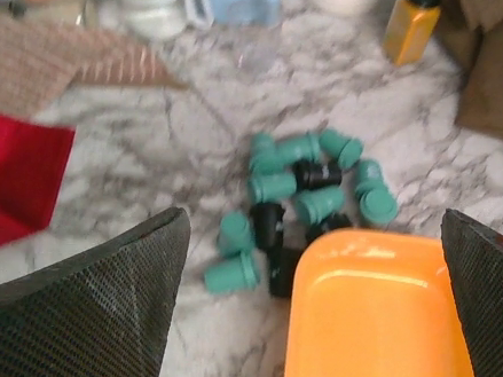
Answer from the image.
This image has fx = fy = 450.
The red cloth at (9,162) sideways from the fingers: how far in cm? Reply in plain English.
Just about 29.8 cm left.
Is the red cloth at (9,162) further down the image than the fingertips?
No.
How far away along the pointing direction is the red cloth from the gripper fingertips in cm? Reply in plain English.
Looks like 20.0 cm.
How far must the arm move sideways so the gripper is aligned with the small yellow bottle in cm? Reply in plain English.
Maybe 12.0 cm right.
